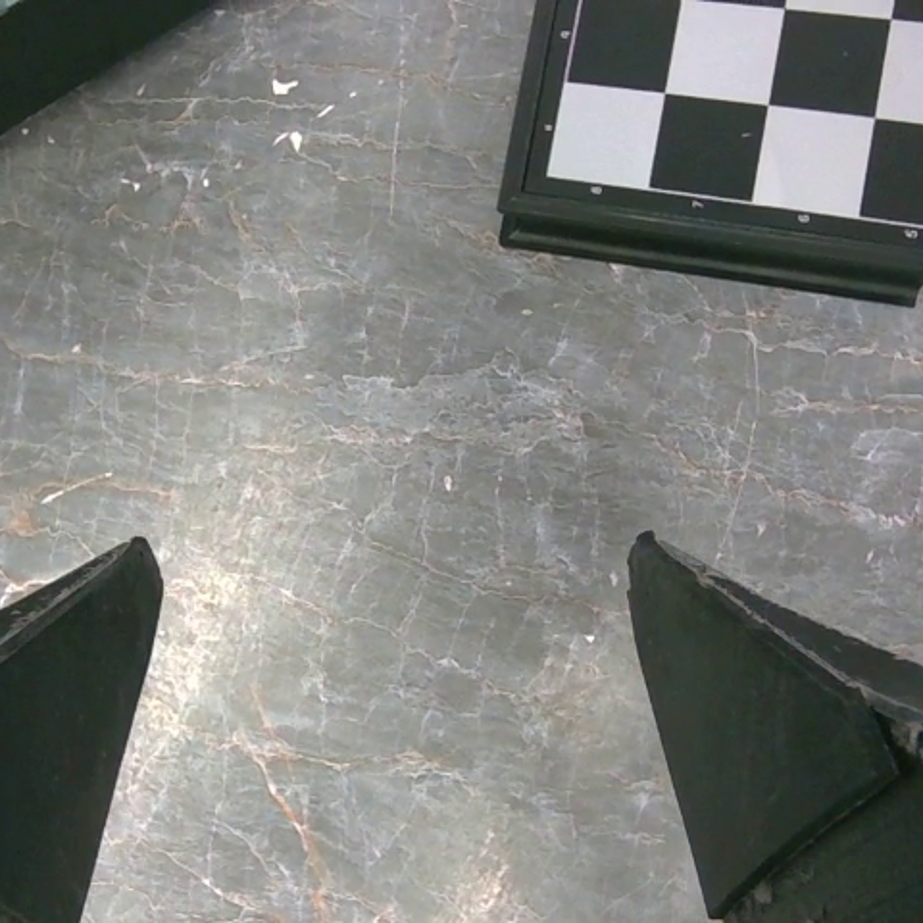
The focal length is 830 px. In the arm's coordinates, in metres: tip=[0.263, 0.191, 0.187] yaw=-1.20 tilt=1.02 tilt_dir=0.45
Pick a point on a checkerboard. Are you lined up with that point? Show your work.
Checkerboard: pixel (773, 116)
Going straight down, the gripper lands at: (456, 562)
Offset right in the image ≈ 0.114 m
Offset up in the image ≈ 0.153 m
Image right, in the arm's axes = (cos(yaw), sin(yaw)) = (cos(-1.20), sin(-1.20)) = (0.362, -0.932)
Image up, in the arm's axes = (-sin(yaw), cos(yaw)) = (0.932, 0.362)
Move = offset right × image right + offset up × image up = 0.114 × (0.362, -0.932) + 0.153 × (0.932, 0.362) = (0.184, -0.051) m
Goal = tip + move = (0.263, 0.191) + (0.184, -0.051) = (0.447, 0.140) m
Length of the move = √(0.184² + (-0.051)²) = 0.191 m
Lined up (within 0.02 m)? 0.191 ≥ 0.02, so no
